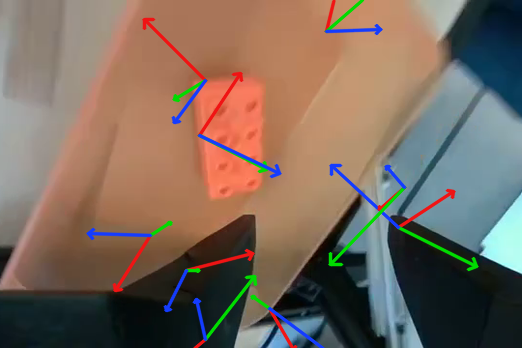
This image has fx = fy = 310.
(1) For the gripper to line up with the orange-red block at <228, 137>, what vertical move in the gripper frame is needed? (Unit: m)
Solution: 0.016 up
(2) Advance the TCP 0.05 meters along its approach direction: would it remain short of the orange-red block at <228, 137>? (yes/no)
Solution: yes
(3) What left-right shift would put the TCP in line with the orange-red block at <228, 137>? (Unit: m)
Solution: 0.049 to the left
